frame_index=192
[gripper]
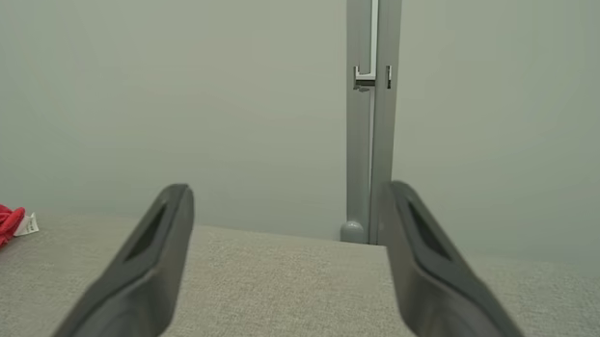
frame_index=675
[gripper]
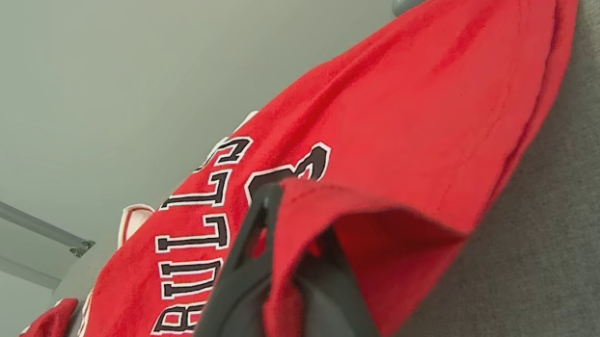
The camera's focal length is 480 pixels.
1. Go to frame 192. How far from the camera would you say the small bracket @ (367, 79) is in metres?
0.661
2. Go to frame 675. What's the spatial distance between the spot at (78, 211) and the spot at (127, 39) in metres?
0.460
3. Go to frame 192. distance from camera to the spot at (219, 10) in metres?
0.660
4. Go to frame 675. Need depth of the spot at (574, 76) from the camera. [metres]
0.199
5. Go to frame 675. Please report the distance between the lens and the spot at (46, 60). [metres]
0.654
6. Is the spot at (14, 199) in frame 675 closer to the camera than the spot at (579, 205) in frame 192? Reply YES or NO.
NO.
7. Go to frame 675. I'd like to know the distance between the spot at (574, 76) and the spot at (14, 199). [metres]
0.994
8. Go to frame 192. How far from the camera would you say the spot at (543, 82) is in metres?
0.615
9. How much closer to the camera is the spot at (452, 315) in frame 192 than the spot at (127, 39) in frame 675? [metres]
0.549
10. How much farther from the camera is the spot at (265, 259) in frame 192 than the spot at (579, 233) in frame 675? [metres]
0.271
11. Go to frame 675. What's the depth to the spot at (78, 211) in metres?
0.937
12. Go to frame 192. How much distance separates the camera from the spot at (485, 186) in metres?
0.683
